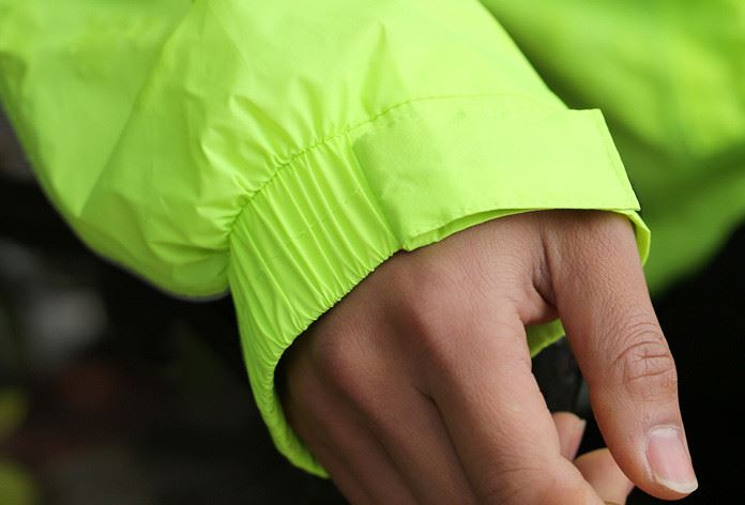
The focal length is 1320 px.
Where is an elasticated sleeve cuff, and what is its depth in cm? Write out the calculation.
Pixel: (405, 211)
Endpoints: (234, 297), (597, 111)
Apparent size = sqrt((597 - 234)^2 + (297 - 111)^2) = 408 px
True size: about 10.2 cm
Distance from the camera = focal length * true size / apparent size = 1320 * 10.2 / 408 = 33.0 cm
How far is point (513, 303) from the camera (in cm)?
32.7
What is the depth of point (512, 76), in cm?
34.6
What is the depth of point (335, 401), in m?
0.348
